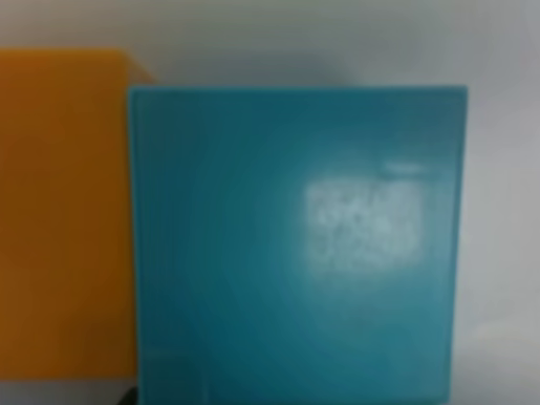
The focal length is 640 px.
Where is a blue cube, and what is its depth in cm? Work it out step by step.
Pixel: (297, 247)
Opposite edges: (135, 249), (455, 249)
Apparent size = 455 - 135 = 320 px
True size ≈ 4.1 cm
Depth = focal length * true size / apparent size = 640 * 4.1 / 320 = 8.2 cm
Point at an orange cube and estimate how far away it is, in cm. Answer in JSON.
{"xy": [20, 214], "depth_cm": 8.3}
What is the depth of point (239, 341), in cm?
8.3
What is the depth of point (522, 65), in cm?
13.3
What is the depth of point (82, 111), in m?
0.081
